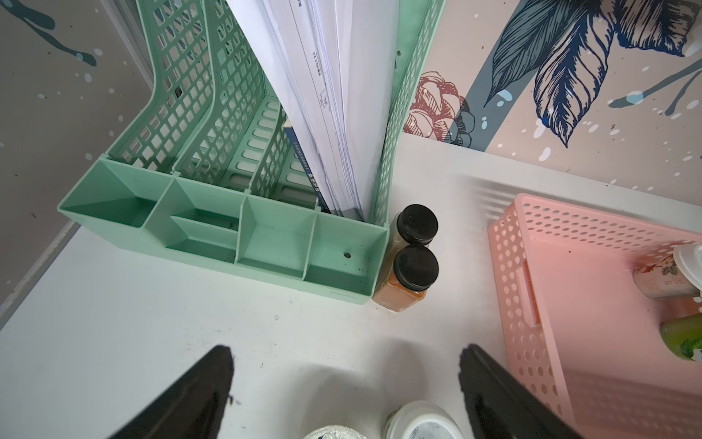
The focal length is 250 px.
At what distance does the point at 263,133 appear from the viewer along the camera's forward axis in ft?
1.408

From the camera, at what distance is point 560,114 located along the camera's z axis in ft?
1.415

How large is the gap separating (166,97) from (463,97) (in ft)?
1.522

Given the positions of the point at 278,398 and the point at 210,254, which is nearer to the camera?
the point at 278,398

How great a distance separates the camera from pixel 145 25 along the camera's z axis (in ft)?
0.923

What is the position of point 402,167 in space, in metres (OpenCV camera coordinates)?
(0.099, -0.079, 0.441)

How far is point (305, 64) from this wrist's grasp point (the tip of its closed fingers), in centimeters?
17.8

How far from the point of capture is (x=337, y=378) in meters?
0.279

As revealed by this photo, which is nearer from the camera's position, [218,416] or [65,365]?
[218,416]

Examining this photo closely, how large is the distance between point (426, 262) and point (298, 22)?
0.214 metres

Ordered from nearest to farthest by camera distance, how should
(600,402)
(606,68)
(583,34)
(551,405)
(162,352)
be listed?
(551,405) → (162,352) → (600,402) → (583,34) → (606,68)

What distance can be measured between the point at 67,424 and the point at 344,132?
0.370 meters

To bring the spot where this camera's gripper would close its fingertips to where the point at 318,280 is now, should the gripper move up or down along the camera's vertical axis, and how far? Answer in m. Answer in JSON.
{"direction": "down", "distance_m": 0.030}

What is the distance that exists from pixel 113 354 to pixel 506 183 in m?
0.613

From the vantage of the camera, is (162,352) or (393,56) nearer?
(162,352)

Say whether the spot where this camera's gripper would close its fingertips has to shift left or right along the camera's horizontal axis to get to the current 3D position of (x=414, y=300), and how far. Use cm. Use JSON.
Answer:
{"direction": "right", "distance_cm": 7.2}

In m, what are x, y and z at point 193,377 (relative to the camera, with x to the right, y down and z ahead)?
(-0.047, 0.047, 0.075)

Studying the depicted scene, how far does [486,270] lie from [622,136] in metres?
0.366

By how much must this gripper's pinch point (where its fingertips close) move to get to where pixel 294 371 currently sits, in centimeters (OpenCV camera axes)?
(-5.9, 11.5, 18.2)

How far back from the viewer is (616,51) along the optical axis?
0.352 metres

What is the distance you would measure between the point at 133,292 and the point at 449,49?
534 millimetres

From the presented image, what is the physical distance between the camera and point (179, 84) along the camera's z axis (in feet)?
1.162

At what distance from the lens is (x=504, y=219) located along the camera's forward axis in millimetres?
357

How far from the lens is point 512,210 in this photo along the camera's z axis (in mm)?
343

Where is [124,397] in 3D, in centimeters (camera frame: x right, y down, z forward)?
(-22.4, 17.3, 24.7)

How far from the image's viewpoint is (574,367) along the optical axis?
31.8 cm

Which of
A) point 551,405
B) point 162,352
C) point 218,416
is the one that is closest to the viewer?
point 218,416
